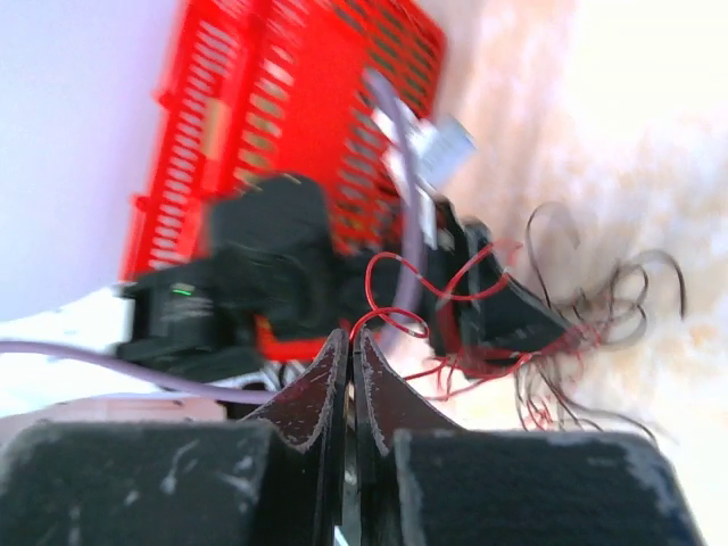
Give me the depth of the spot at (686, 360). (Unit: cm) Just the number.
27.3

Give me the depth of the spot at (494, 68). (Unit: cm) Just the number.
44.6

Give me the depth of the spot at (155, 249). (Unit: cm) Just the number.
61.2

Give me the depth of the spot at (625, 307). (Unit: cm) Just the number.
30.7

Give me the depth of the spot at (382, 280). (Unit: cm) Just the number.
28.4

